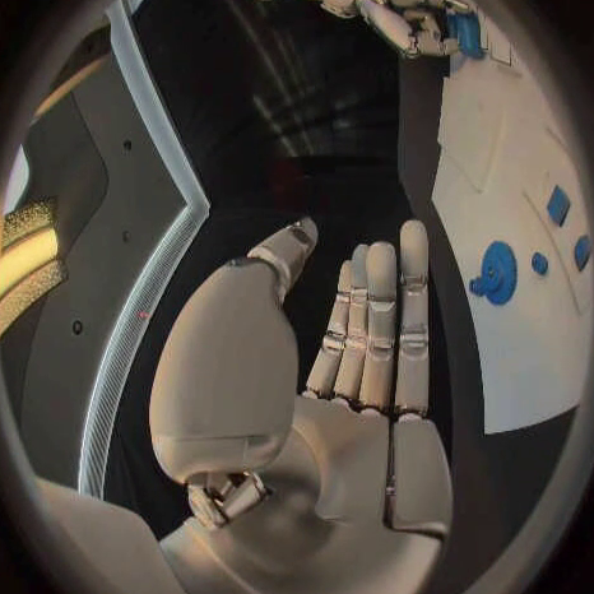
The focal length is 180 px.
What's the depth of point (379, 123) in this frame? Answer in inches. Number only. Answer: 23.8
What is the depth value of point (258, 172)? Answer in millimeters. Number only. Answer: 1138
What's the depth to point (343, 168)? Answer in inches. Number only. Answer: 34.5
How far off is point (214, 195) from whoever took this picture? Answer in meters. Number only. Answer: 1.497
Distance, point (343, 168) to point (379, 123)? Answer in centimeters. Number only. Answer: 30.5
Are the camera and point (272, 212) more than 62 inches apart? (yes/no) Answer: no
